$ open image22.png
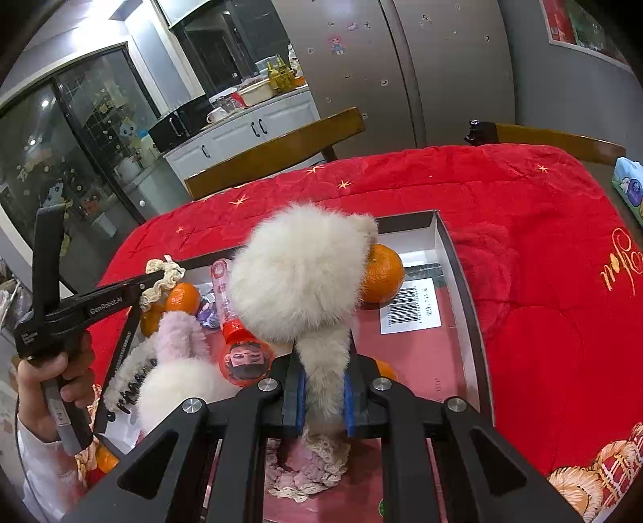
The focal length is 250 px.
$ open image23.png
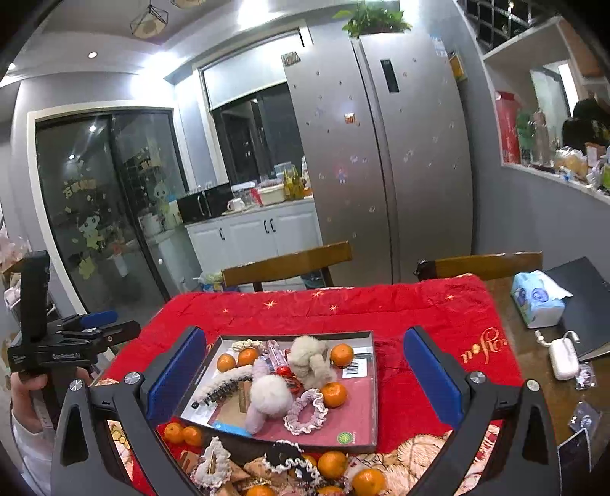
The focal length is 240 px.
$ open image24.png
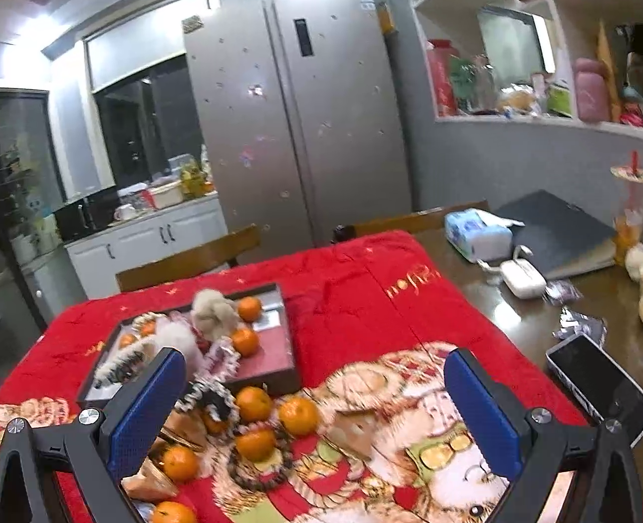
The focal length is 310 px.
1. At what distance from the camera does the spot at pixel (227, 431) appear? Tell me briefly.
Around 252 mm.
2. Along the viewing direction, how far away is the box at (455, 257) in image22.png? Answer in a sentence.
I'd estimate 140 mm.
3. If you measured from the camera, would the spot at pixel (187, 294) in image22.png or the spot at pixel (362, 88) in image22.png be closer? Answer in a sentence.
That would be the spot at pixel (187, 294) in image22.png.
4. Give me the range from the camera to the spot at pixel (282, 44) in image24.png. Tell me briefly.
Roughly 1100 mm from the viewpoint.
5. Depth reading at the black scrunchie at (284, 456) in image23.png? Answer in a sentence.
That's 198 mm.
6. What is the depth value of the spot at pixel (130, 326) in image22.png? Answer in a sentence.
That's 214 mm.
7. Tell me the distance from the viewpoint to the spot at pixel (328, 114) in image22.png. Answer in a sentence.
I'd estimate 909 mm.
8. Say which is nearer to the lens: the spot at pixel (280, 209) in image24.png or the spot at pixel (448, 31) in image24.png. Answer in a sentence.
The spot at pixel (448, 31) in image24.png is nearer.
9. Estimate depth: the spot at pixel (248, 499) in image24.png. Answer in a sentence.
It's about 207 mm away.
